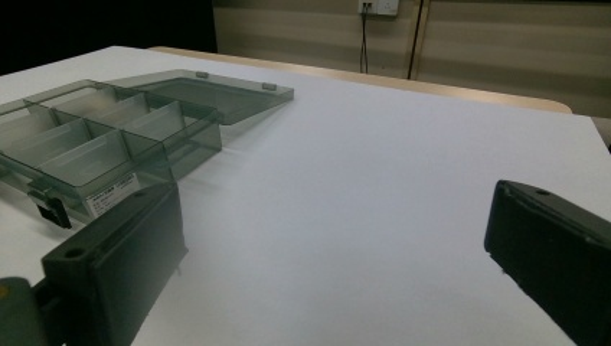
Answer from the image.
How far is the point at (x=206, y=315) from me, looking through this camera, in mm? Reply in plain English.

The depth of the point at (x=206, y=315) is 165mm.

Estimate the true distance between the point at (x=385, y=150) and the point at (x=392, y=241). Give it in mm. Reply in plain English.

Straight-line distance, the point at (x=385, y=150) to the point at (x=392, y=241): 112mm.

Which is further off, the point at (x=461, y=42) or the point at (x=385, y=150)? Reply in plain English.

Given the point at (x=461, y=42) and the point at (x=385, y=150), the farther one from the lens is the point at (x=461, y=42).

Could you estimate how far the point at (x=373, y=302) is from the camera, in mm? Reply in plain English.

Looking through the camera, the point at (x=373, y=302) is about 170mm away.

In this photo, does the point at (x=392, y=241) lie less than 300mm from the point the shot was taken from? Return a boolean.

true

